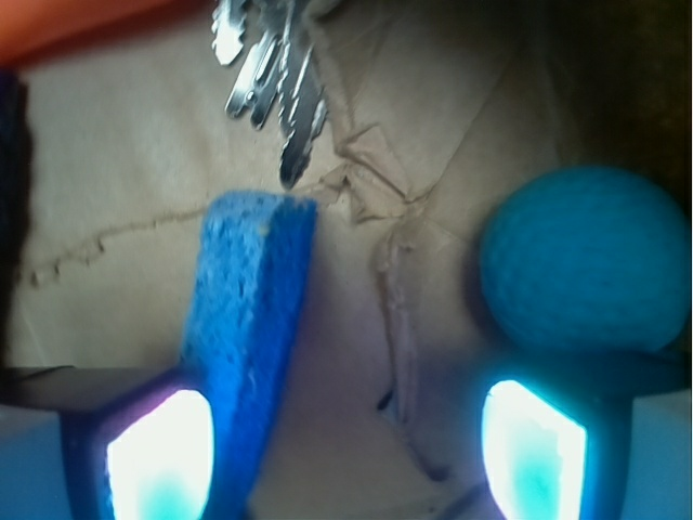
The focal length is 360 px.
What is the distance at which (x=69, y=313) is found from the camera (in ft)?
0.303

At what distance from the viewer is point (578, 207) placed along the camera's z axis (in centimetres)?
6.8

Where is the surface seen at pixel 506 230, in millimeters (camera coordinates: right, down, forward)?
(39, -8, 77)

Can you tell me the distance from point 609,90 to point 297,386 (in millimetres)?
111

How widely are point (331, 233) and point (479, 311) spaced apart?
4.4 cm

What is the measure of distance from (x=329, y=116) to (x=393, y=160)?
20 millimetres

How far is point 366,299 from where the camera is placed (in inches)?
3.73

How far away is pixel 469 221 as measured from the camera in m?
0.093

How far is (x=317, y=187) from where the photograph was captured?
9.2 cm

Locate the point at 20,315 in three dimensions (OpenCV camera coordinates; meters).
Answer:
(-0.085, 0.014, 0.092)

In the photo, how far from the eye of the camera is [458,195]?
9.3 cm

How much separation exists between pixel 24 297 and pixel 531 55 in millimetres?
150

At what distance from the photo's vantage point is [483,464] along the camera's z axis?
3.73 inches

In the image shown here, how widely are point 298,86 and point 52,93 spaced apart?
66 millimetres

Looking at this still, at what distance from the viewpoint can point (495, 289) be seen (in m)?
0.078

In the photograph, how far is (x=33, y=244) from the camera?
0.091 m

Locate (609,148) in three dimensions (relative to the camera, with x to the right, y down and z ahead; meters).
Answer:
(0.072, -0.030, 0.086)
